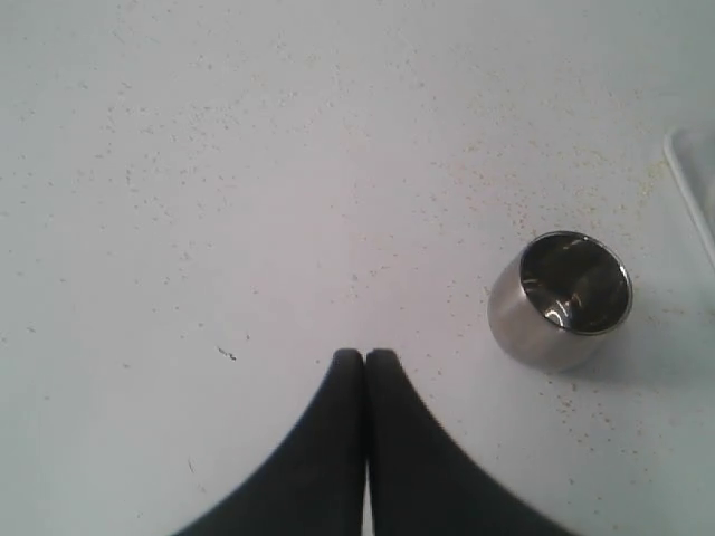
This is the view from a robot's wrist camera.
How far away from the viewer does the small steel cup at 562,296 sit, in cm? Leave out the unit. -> 37.7
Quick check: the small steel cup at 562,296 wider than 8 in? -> No
